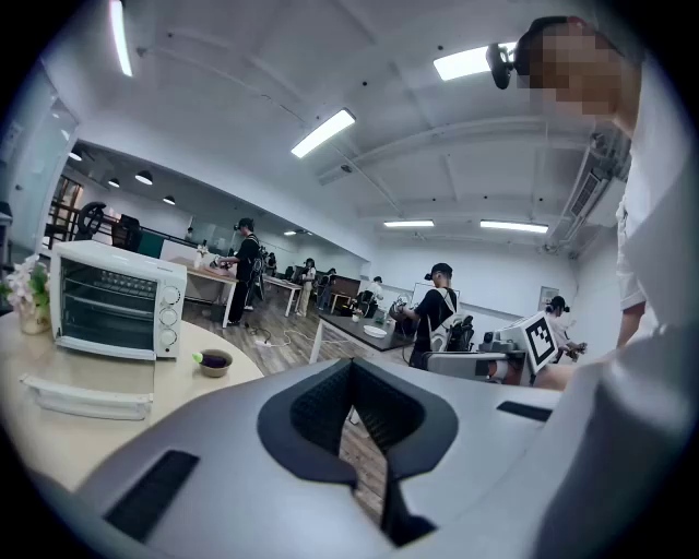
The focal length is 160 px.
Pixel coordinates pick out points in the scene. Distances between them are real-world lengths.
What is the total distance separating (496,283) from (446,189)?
265.6cm

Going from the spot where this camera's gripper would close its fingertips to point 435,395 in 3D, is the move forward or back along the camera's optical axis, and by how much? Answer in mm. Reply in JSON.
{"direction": "back", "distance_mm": 53}

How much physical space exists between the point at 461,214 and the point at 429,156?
141.8 centimetres

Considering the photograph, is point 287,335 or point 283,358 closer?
point 283,358

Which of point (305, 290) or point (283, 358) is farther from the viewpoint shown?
point (305, 290)

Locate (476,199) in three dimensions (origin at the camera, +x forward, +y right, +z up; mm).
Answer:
(2797, 2695, 1672)

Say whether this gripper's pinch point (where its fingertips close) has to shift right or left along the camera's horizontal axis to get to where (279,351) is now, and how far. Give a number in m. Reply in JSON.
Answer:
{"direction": "left", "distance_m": 0.945}

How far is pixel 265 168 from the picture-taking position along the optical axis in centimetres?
276.7

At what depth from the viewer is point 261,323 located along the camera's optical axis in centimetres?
269.4

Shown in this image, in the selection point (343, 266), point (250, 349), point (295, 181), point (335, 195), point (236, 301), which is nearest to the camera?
point (250, 349)

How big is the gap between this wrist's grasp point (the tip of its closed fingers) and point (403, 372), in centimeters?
3.8

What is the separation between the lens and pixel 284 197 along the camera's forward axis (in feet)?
10.655

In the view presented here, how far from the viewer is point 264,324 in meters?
2.711

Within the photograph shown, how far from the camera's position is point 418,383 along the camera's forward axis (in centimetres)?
6.7

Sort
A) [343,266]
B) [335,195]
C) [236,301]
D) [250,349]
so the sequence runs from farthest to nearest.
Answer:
[343,266], [335,195], [236,301], [250,349]

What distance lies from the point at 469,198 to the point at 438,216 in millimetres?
787

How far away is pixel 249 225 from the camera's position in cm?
221.1

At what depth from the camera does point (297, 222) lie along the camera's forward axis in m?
3.639

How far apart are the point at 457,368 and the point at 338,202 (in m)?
4.602

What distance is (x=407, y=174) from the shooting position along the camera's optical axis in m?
2.887

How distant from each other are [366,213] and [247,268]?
139.72 inches

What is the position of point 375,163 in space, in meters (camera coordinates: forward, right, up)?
(2.837, 0.505, 2.251)

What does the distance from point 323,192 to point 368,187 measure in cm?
111.9

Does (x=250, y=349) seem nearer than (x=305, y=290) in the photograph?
Yes

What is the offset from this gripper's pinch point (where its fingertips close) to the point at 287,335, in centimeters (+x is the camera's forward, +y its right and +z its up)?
(248.1, -103.7, -91.5)

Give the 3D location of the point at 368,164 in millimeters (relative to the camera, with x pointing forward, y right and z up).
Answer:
(2907, 384, 2272)

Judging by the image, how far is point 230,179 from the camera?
7.937 feet
